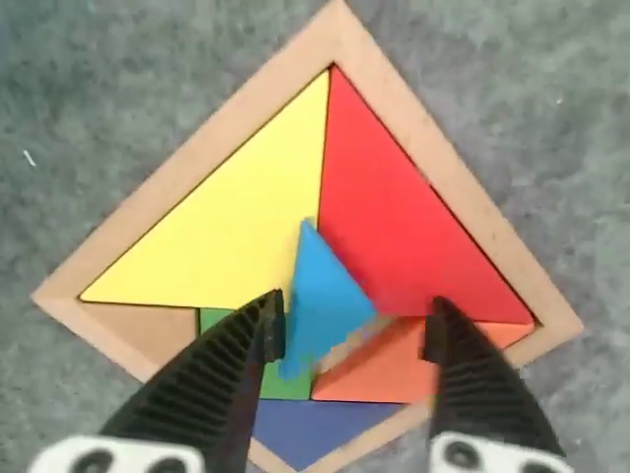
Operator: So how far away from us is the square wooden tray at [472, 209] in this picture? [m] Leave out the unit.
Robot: 0.132
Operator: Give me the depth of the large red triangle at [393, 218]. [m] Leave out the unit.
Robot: 0.132
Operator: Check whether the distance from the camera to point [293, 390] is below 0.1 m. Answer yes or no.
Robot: no
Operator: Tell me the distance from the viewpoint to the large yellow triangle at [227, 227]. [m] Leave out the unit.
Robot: 0.134
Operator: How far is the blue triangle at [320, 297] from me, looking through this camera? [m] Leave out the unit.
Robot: 0.135
